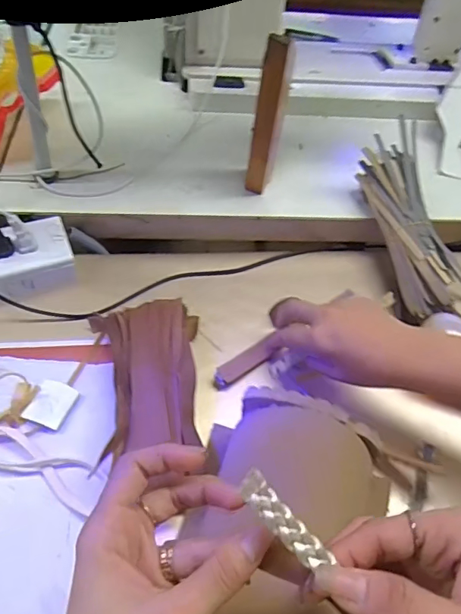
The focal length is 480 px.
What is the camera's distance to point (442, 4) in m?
0.714

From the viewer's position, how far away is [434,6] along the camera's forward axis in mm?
720

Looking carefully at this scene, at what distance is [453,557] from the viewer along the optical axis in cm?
21.7

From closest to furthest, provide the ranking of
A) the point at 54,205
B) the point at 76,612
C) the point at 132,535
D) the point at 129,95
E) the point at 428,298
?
the point at 76,612 < the point at 132,535 < the point at 428,298 < the point at 54,205 < the point at 129,95

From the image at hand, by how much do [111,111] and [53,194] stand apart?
7.24 inches

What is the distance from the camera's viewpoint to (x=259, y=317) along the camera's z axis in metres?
0.525

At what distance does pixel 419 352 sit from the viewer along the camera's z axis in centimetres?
39.5

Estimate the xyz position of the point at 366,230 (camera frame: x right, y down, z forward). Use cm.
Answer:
(15.8, -9.0, 56.3)

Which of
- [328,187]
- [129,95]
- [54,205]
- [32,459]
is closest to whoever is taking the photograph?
[32,459]

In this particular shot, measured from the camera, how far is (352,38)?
864 millimetres

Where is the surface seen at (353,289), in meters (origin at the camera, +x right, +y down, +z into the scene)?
(0.140, -0.020, 0.550)

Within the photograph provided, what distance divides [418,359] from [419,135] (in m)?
0.402

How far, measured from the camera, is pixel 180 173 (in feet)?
2.022

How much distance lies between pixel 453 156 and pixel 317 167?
0.602ft

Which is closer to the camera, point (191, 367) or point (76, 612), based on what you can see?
point (76, 612)

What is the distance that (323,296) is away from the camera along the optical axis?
0.547 m

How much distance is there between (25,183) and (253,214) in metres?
0.274

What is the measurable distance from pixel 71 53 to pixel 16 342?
508mm

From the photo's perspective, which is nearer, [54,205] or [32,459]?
[32,459]

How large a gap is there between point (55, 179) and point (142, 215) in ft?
0.426

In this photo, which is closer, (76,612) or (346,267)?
(76,612)

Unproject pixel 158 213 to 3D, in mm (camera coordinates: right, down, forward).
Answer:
(-83, -108, 559)

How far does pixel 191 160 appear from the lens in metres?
0.632
